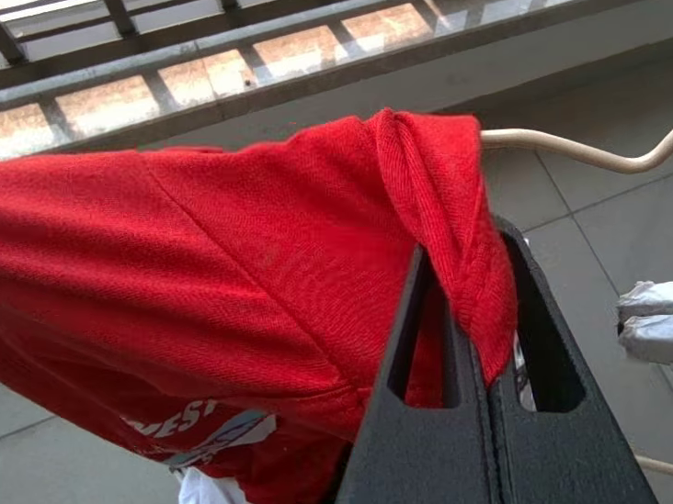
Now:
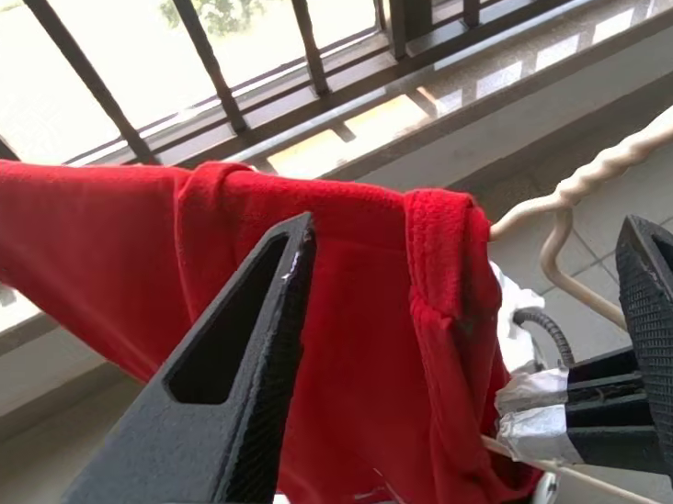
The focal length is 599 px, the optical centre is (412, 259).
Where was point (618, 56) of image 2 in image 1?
[633, 7]
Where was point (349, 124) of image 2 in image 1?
[347, 24]
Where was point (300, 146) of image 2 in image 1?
[290, 38]
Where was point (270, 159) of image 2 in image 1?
[257, 46]
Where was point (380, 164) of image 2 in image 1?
[372, 74]
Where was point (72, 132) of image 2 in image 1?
out of view
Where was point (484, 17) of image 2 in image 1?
out of view
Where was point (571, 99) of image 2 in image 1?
[576, 44]
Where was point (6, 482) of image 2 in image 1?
out of view
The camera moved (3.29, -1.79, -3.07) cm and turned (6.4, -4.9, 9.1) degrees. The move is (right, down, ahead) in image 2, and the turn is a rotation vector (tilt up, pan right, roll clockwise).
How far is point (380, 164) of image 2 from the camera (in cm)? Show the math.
In image 1: (372, 74)
Lens distortion: small
Without the rotation = (372, 74) rotated by (-6.4, 4.9, -9.1) degrees = (401, 150)
Shift in x = 401 - 380 = 21 px
Pixels from centre = 401 - 412 = -11 px
Depth = (focal length · move right - pixels from centre · move ahead) / shift = (599 · 3.29 - (-11) · (-3.07)) / 21 = (1970.71 - 33.77) / 21 = 1936.94 / 21 = 92.2 cm
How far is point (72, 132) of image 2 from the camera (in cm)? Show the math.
In image 1: out of view, so can't triangulate
Depth ≈ 77.3 cm
